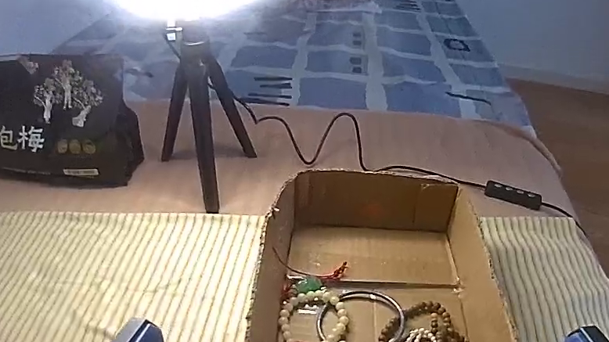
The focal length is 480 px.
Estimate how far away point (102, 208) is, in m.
0.48
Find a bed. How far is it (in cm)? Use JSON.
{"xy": [417, 129], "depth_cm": 68.4}
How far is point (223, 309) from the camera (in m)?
0.39
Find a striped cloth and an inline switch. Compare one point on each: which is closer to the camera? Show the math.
Striped cloth: at (2, 289), depth ≈ 36.3 cm
Inline switch: at (515, 192), depth ≈ 55.4 cm
Depths: 36.3 < 55.4
Answer: striped cloth
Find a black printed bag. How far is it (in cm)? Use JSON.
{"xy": [57, 129], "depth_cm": 48.2}
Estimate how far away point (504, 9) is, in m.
1.68
